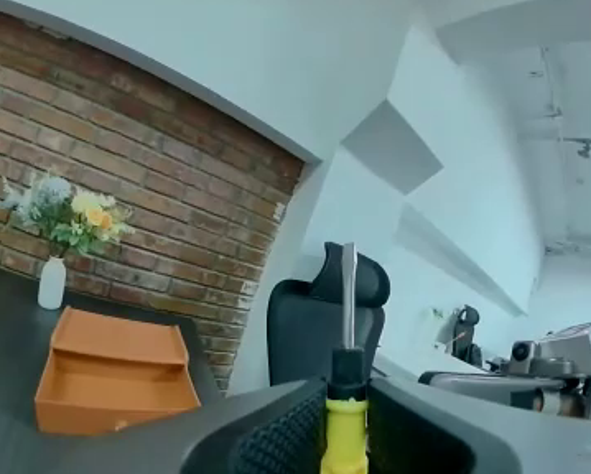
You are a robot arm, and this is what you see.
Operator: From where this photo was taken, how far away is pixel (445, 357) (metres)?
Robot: 1.279 metres, roughly.
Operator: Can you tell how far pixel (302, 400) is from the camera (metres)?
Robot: 0.079 metres or so.
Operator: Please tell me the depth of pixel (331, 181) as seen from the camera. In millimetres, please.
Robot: It's about 807 millimetres away.
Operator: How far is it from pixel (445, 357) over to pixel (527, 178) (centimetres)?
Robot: Around 253.7 centimetres.
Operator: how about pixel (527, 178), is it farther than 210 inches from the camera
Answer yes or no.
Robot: no
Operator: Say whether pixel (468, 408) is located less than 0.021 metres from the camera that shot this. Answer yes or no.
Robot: no
